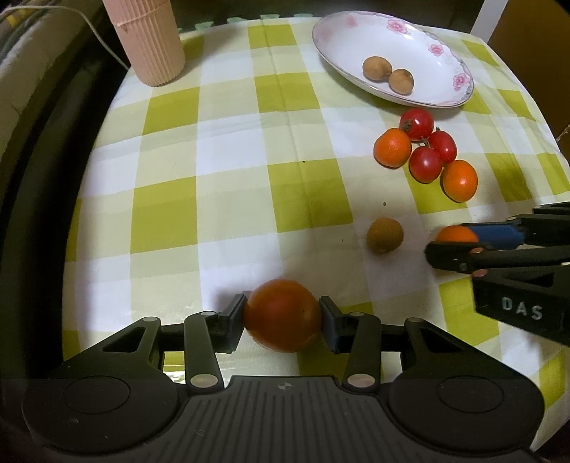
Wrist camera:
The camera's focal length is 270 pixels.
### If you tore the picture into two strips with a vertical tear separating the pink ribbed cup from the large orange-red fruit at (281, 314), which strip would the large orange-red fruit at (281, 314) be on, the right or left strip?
Right

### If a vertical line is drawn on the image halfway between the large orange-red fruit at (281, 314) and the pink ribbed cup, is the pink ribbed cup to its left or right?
Left

